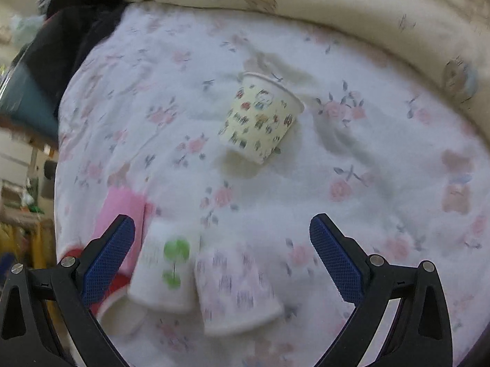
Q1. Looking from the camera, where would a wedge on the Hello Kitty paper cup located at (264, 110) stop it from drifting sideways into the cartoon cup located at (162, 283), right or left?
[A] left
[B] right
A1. A

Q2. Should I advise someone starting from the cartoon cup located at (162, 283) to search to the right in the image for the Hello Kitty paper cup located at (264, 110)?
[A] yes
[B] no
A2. A

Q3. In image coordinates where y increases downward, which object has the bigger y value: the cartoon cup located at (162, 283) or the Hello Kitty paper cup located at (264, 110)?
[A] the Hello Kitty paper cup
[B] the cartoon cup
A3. B

